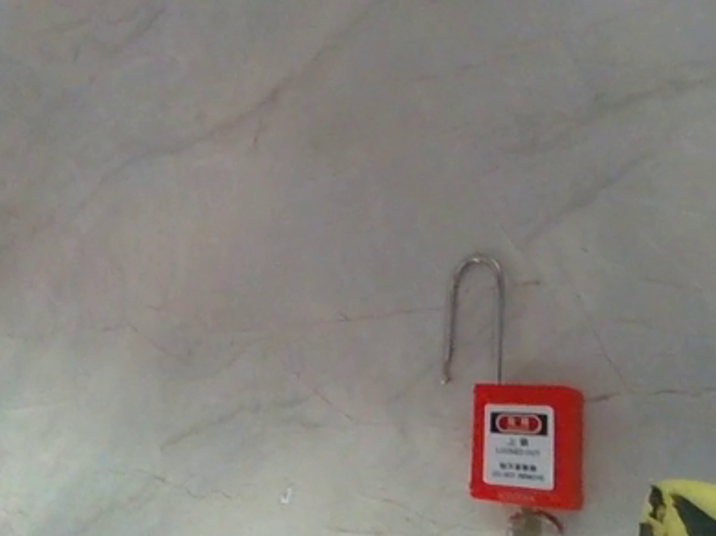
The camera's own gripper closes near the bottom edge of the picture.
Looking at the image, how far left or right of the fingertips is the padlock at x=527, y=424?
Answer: Something like 8.7cm to the right.
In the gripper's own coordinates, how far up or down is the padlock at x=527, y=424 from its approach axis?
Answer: Go 10.9cm down.
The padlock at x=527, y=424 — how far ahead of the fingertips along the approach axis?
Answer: The padlock at x=527, y=424: 14.9cm.
